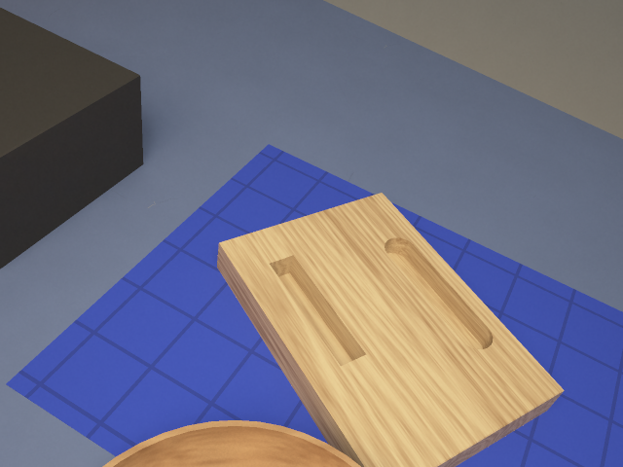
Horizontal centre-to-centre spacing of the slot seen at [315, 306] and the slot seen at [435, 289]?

7.0 centimeters.

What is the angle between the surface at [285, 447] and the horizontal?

79 degrees.

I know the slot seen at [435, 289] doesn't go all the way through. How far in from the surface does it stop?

1.3 centimeters.

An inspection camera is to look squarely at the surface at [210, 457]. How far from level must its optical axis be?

31 degrees.

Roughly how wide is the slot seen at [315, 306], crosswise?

1.5 centimeters.

